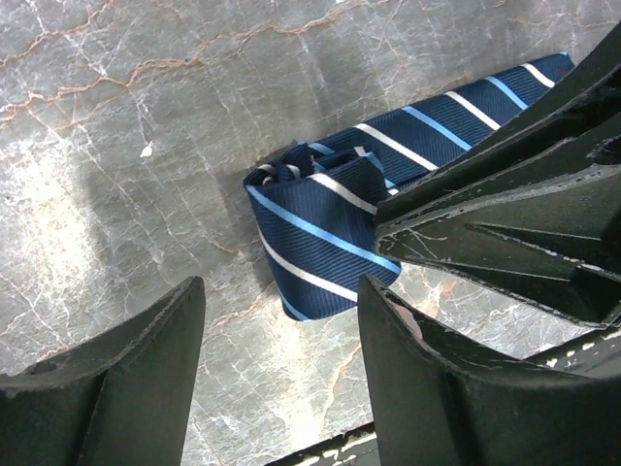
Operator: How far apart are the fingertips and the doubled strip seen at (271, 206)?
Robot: The gap is 30 millimetres.
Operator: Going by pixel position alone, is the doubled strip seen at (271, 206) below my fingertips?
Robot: No.
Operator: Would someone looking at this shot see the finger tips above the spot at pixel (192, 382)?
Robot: Yes.
